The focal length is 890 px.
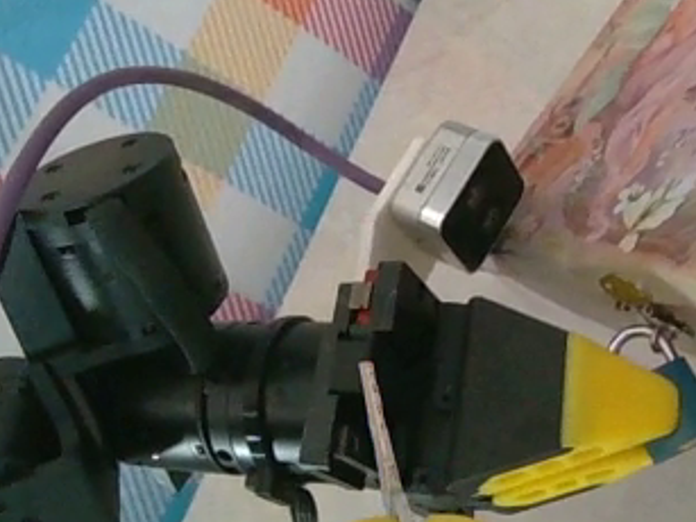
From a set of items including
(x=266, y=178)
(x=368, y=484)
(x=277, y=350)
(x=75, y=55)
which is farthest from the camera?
(x=266, y=178)

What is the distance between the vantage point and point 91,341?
301 mm

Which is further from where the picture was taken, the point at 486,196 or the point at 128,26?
the point at 128,26

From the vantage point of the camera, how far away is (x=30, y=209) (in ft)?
0.93

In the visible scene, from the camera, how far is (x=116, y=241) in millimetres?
279

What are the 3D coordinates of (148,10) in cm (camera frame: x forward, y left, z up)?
(80.6, 17.9, 22.6)

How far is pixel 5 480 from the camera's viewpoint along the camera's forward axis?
0.970 ft

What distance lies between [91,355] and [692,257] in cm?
19.3

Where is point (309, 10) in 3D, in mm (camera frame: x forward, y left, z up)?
(881, 38, 249)

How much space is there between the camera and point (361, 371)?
256 mm

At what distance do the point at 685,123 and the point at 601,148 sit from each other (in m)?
0.04

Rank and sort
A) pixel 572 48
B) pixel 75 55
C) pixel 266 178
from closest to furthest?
pixel 572 48, pixel 75 55, pixel 266 178

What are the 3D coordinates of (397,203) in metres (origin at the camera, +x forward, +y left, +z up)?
(0.304, -0.017, 0.020)

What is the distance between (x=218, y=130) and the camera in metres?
0.84

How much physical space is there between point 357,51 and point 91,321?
661 mm

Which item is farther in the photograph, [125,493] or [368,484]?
[125,493]

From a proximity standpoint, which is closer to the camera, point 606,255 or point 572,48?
point 606,255

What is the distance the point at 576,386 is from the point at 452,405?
0.128ft

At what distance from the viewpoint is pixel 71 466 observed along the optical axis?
0.977 feet

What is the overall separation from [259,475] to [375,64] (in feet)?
2.21

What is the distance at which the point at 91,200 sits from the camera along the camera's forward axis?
278 millimetres

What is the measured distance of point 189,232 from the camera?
298mm

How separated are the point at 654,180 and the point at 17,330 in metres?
0.21
